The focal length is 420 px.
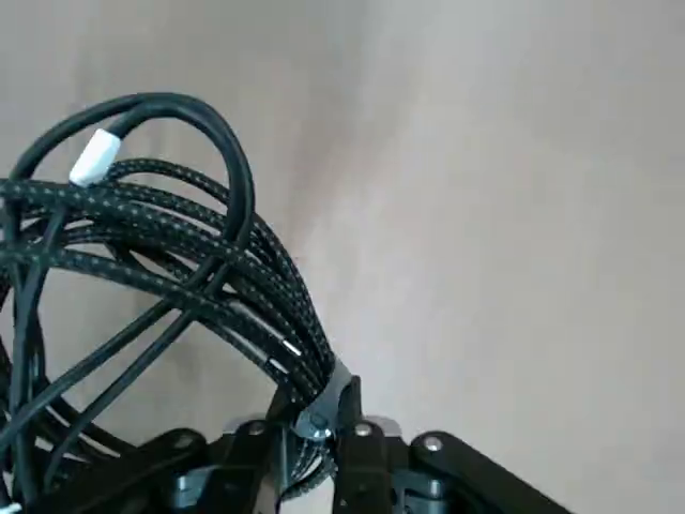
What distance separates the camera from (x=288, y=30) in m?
0.251

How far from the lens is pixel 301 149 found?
0.898ft

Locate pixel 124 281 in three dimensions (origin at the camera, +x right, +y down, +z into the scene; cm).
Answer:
(-6.5, 0.5, 12.2)

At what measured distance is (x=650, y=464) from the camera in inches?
14.34

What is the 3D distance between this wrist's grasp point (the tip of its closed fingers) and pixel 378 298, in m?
0.158

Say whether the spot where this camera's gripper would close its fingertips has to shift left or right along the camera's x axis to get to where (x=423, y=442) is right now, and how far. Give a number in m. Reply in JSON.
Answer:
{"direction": "right", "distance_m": 0.028}

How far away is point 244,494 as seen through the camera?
0.079 m

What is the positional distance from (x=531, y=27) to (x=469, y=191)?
0.345 feet

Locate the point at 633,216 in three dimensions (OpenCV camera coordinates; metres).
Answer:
(0.206, -0.033, 0.294)

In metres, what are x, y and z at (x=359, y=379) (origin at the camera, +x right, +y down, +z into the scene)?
(0.005, 0.042, 0.149)

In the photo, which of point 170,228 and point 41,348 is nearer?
point 170,228

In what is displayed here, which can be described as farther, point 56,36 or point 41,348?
point 56,36

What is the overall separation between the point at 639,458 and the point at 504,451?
0.399ft

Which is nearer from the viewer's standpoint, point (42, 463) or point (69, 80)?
point (42, 463)

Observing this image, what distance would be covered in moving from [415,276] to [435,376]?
87mm

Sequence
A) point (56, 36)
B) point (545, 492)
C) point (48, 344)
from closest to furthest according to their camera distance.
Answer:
1. point (56, 36)
2. point (48, 344)
3. point (545, 492)

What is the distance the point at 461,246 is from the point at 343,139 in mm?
113

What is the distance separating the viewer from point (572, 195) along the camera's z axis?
0.945 feet

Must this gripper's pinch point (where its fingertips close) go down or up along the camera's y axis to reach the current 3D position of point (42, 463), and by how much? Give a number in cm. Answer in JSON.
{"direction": "down", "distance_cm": 2.4}

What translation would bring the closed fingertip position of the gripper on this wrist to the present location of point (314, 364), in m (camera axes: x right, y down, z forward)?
(-0.002, -0.016, -0.013)

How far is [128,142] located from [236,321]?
19.7cm

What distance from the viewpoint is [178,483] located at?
0.098 metres

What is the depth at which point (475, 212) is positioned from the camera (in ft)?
0.952

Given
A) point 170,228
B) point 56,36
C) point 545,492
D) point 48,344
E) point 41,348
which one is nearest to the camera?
point 170,228

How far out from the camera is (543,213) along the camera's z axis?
291 millimetres

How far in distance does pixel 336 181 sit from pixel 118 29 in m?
0.160

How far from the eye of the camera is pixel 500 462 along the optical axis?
0.359 meters
